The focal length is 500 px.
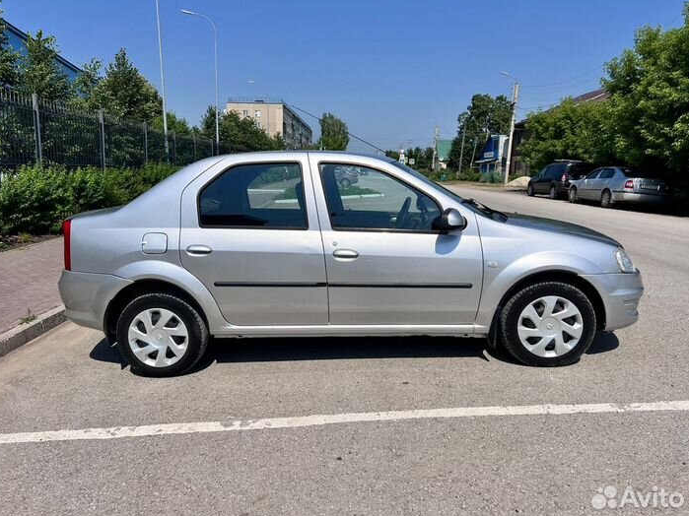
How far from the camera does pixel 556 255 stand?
12.8ft

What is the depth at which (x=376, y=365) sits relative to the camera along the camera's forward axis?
4.16m

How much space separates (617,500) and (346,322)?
2.09 metres

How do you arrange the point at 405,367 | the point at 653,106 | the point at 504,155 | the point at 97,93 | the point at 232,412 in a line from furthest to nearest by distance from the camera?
the point at 504,155 → the point at 97,93 → the point at 653,106 → the point at 405,367 → the point at 232,412

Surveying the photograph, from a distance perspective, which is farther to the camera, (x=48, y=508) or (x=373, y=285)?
(x=373, y=285)

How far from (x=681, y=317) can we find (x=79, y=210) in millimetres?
10250

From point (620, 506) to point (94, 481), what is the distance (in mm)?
2705

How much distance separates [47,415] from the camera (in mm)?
3422

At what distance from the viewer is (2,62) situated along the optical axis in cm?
1248

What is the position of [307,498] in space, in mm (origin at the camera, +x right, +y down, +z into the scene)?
(-190, 1219, 2554)

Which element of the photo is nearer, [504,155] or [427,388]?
[427,388]

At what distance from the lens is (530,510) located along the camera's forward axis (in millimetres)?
2450

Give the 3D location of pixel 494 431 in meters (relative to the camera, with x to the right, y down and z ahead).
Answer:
(0.93, 1.08, 3.15)

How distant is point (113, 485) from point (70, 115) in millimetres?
10802

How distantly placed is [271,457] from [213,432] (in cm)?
49

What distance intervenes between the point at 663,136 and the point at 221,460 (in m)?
18.9

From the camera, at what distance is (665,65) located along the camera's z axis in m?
17.0

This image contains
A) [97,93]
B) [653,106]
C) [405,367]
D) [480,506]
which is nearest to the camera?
[480,506]

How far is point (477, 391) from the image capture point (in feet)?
12.1

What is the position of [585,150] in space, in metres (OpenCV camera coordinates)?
(11.86, -5.33, 24.98)

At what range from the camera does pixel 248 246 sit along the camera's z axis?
3.79 meters

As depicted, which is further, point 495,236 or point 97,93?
point 97,93

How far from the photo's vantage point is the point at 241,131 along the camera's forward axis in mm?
50842
